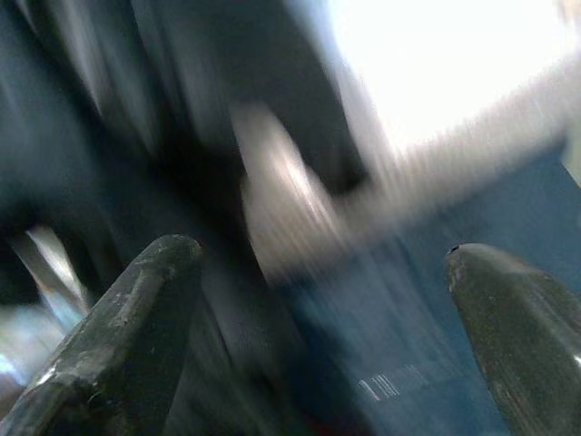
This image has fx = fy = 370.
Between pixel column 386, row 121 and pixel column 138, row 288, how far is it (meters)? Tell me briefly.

About 0.238 metres apart.

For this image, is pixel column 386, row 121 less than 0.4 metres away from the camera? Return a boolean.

true

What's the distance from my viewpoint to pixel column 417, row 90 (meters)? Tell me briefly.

0.264 metres from the camera.

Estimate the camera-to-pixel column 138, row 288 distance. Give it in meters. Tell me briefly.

Looks like 0.068 metres.

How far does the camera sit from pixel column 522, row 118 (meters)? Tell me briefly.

It's roughly 0.297 metres from the lens.

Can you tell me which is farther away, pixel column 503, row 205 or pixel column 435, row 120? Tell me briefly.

Pixel column 503, row 205 is more distant.

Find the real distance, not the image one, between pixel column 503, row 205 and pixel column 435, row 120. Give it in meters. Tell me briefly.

My estimate is 0.125 metres.

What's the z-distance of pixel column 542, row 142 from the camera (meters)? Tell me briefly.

It's 0.318 metres away.

